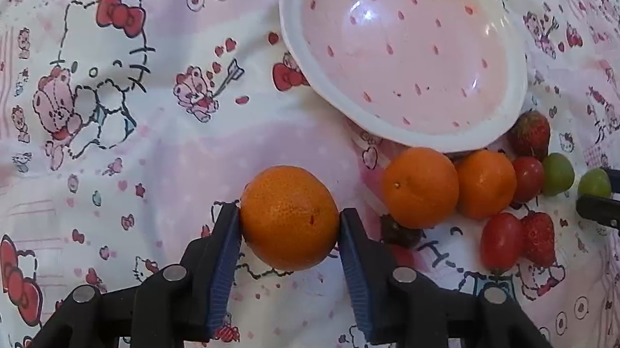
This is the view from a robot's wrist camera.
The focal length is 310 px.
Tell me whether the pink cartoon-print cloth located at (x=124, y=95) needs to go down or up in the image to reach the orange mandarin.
down
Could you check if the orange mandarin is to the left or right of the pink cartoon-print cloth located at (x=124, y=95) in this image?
right
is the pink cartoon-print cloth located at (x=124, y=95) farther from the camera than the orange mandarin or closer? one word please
farther
